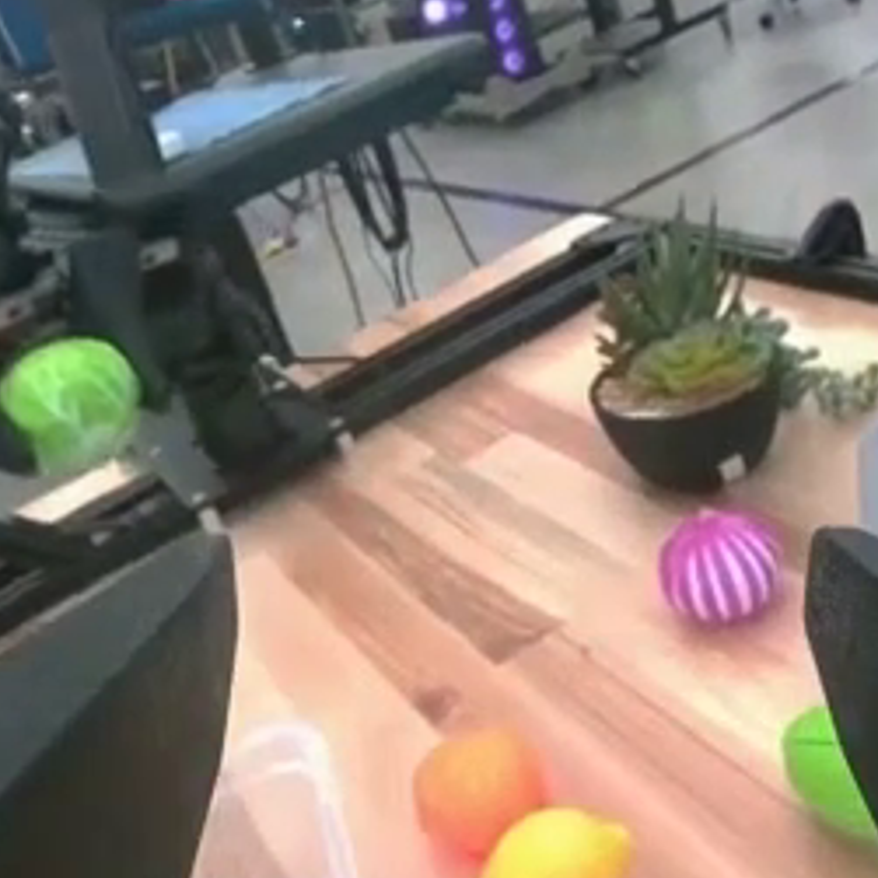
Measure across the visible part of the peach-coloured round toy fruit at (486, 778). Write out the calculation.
Actual span ~ 5.1 cm
Edge pixels: (426, 832), (526, 745)
Span in the image = sqrt((526 - 426)**2 + (832 - 745)**2) = 133 px
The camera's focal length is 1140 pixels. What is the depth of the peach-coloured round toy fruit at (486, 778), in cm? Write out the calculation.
Distance from the camera = focal length * actual span / span in the image = 1140 * 5.1 / 133 = 43.7 cm
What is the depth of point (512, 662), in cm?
54.4
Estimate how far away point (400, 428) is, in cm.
80.2
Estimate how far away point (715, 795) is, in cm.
43.3
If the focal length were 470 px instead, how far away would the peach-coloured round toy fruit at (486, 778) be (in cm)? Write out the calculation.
Distance from the camera = focal length * actual span / span in the image = 470 * 5.1 / 133 = 18.0 cm
